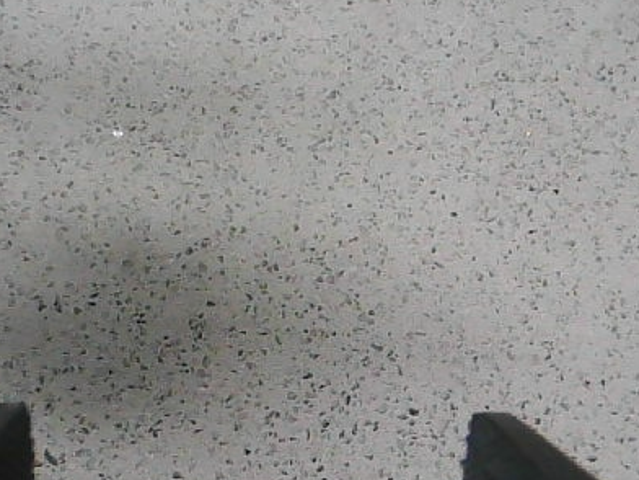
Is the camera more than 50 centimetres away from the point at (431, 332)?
No
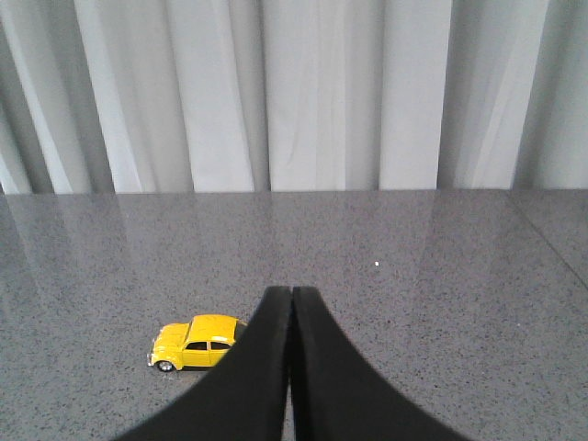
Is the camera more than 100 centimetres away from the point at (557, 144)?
No
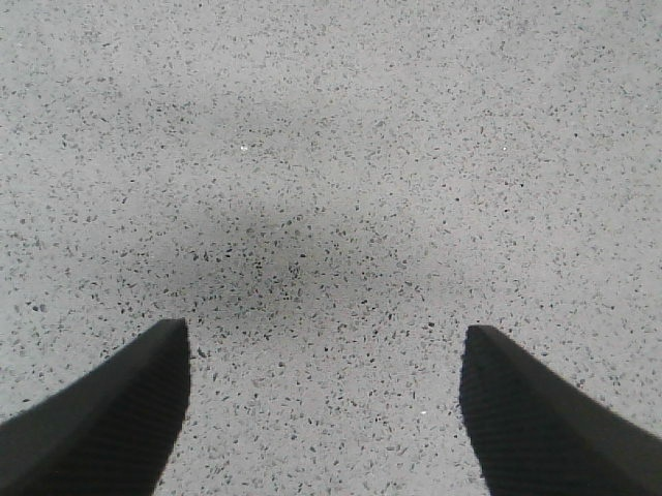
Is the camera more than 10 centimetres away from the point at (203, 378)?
Yes
